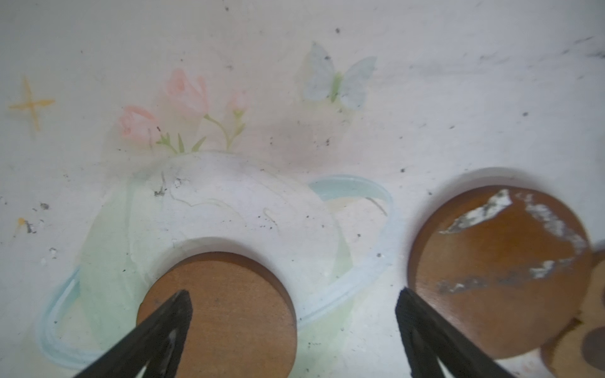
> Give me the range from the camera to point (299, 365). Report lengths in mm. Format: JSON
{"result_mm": 160}
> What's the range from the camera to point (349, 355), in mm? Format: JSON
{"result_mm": 157}
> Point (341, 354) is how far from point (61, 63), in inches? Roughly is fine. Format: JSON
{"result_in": 10}
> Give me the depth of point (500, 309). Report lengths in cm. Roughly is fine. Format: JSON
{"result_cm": 15}
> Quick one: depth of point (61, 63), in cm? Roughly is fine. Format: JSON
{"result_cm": 13}
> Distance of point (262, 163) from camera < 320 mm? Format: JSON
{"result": true}
